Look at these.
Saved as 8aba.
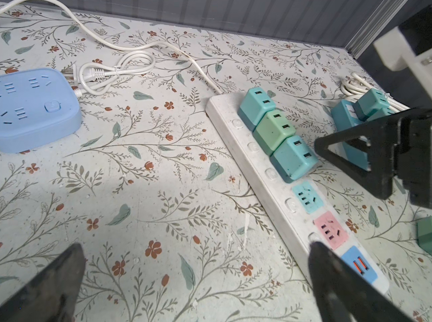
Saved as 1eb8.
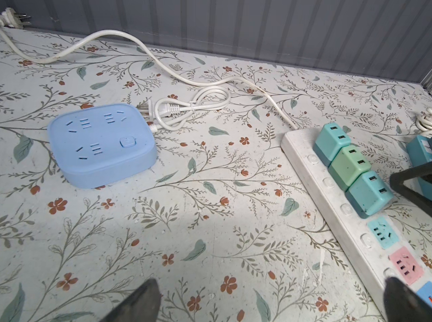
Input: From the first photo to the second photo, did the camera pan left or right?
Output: left
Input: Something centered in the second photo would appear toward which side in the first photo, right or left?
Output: left
